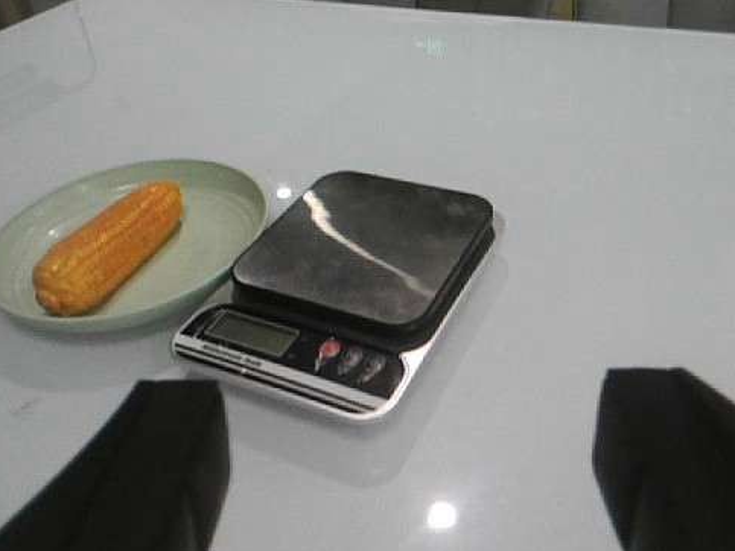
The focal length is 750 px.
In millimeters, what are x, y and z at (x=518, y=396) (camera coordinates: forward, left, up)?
(423, -84, -67)

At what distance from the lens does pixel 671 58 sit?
2.508ft

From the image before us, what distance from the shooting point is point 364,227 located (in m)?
0.499

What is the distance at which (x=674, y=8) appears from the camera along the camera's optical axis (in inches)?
41.41

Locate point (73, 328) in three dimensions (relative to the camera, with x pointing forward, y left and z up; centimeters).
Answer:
(47.5, 18.1, -3.2)

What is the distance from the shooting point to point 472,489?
14.94 inches

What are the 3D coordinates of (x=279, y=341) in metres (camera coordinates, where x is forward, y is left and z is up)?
(0.440, 0.051, -0.038)

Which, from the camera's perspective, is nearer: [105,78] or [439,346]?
[439,346]

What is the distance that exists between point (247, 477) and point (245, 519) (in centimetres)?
2.5

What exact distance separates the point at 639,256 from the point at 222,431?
0.452 metres

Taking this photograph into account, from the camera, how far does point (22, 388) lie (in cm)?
47.0

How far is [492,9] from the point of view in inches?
44.80

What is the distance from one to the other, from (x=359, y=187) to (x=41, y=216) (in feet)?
0.816

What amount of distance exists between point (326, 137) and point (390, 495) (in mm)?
397

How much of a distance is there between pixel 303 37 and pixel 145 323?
0.543 meters

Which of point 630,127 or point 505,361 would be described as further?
point 630,127

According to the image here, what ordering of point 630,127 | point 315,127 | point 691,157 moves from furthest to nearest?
point 315,127 → point 630,127 → point 691,157

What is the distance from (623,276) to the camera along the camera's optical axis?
49.7cm

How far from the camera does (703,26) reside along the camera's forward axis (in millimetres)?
1053

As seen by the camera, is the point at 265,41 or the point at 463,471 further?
the point at 265,41

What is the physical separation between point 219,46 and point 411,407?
25.08 inches

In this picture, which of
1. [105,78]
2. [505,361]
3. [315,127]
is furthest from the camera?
[105,78]

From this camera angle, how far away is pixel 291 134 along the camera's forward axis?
70.8 cm
